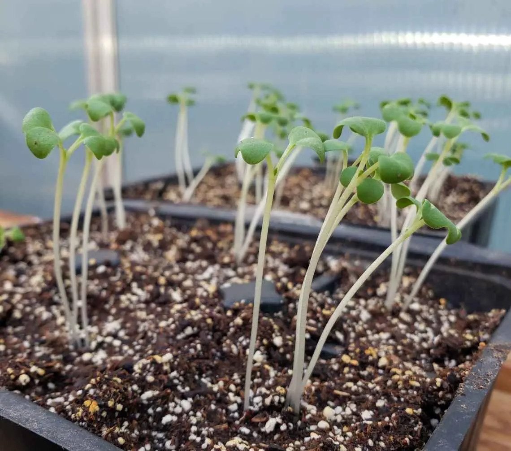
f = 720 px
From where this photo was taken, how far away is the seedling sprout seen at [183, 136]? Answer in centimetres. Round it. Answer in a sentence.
The range from the camera to the seedling sprout seen at [183, 136] is 36 cm.
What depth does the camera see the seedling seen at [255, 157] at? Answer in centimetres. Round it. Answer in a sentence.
The camera depth at the seedling seen at [255, 157] is 16 cm.
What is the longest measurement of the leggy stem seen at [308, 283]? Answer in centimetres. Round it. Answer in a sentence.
The real-world length of the leggy stem seen at [308, 283] comes to approximately 7 cm.
